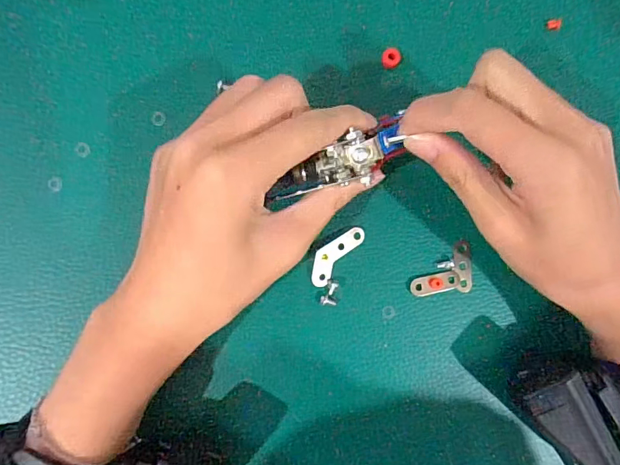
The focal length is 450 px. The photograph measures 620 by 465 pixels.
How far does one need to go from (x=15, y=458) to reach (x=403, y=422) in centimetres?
18.7

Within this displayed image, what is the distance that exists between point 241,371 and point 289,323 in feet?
0.117

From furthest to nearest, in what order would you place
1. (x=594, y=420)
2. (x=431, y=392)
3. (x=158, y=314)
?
(x=431, y=392)
(x=594, y=420)
(x=158, y=314)

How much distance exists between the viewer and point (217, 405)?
9.48 inches

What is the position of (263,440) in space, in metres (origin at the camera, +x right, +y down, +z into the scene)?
(-0.025, 0.113, 0.246)

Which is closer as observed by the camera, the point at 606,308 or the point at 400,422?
the point at 606,308

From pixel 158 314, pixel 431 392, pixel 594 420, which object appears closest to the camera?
pixel 158 314

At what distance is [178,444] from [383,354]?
11.7cm

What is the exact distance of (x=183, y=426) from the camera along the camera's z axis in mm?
233

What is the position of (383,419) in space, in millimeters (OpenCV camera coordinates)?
(43, 110, 259)

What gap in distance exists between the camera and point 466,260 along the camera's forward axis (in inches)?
9.90

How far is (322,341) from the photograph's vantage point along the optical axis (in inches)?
9.90

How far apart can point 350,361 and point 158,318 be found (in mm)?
114

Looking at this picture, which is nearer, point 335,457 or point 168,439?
point 168,439

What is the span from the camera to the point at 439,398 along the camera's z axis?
25.6 cm

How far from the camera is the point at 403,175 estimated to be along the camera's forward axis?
0.818 ft

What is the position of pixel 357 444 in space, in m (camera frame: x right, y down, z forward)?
(0.028, 0.124, 0.261)

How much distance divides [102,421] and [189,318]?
56 millimetres

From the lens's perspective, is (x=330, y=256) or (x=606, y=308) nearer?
(x=606, y=308)

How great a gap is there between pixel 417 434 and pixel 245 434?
0.101 meters

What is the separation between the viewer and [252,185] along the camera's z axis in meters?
0.166

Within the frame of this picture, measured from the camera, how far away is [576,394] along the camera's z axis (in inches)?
8.22

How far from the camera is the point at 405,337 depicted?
0.834 feet
